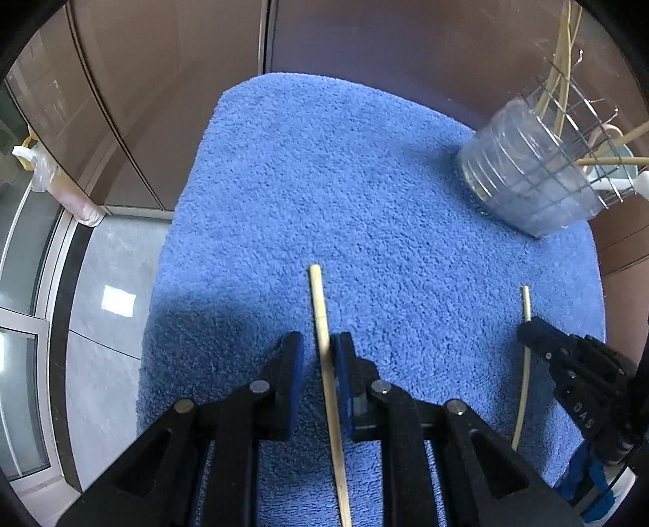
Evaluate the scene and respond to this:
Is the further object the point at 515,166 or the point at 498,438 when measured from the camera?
the point at 515,166

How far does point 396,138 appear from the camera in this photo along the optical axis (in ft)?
0.591

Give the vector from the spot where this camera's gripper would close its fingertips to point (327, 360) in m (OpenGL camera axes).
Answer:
(0.003, -0.010, 0.008)

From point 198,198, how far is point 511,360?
25.6 cm

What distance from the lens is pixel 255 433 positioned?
0.061 metres

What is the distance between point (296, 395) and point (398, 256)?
0.339 ft

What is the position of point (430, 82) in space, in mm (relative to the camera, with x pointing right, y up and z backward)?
(112, 196, -182)

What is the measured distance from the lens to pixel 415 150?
7.12 inches

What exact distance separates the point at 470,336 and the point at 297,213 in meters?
0.140

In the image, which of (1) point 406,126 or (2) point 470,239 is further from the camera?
(1) point 406,126

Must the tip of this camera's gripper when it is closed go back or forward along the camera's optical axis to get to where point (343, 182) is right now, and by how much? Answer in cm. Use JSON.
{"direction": "forward", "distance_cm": 2.8}

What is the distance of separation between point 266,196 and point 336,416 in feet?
0.436

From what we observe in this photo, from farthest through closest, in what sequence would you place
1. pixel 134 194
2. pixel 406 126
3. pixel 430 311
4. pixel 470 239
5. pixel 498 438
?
1. pixel 134 194
2. pixel 406 126
3. pixel 470 239
4. pixel 430 311
5. pixel 498 438

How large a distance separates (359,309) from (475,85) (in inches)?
10.13

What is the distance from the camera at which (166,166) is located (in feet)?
1.159

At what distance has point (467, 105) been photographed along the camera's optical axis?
195 millimetres

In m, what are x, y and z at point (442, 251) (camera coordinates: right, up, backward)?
(0.083, 0.014, -0.156)

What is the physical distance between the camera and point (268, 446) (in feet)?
0.350

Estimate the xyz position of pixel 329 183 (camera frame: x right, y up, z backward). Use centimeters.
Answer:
(0.5, 5.9, -15.6)

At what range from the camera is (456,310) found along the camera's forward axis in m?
0.147

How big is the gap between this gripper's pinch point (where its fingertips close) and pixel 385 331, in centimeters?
3.7

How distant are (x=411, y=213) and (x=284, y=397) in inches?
5.54

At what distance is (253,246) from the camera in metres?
0.136

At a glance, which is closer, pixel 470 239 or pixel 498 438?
pixel 498 438

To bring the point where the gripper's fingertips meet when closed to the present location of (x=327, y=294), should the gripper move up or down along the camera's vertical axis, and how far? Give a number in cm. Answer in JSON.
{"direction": "up", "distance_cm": 2.3}

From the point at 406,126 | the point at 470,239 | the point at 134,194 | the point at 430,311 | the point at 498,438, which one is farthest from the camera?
the point at 134,194

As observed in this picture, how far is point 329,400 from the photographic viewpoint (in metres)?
0.116
